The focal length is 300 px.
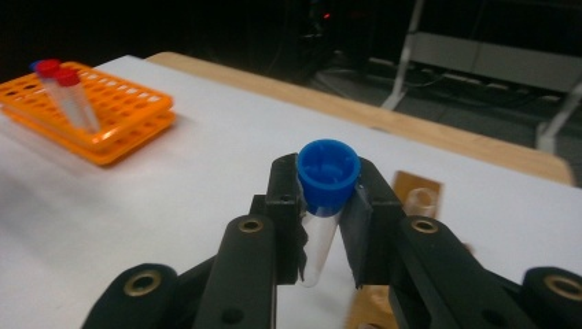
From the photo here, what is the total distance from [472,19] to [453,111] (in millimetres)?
475

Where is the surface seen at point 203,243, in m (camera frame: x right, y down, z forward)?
(-0.082, 0.075, 0.282)

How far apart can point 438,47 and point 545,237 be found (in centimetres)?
147.4

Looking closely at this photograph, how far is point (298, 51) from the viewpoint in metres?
1.636

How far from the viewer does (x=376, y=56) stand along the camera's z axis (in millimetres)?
2084

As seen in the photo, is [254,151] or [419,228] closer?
[419,228]

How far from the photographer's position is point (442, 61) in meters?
1.532

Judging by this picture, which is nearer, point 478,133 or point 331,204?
point 331,204

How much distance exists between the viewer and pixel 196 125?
1.426 feet

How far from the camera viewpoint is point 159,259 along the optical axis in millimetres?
268

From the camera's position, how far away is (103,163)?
349mm

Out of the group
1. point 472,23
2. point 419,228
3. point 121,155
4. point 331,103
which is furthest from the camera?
point 472,23

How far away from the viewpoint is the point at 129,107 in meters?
0.381

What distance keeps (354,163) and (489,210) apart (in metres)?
0.303

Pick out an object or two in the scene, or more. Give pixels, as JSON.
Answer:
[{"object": "blue-capped clear plastic tube", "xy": [326, 199]}]

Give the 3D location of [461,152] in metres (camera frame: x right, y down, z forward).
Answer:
(0.243, -0.016, 0.420)

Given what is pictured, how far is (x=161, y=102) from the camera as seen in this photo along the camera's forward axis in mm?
392

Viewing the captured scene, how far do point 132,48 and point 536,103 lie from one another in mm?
2163
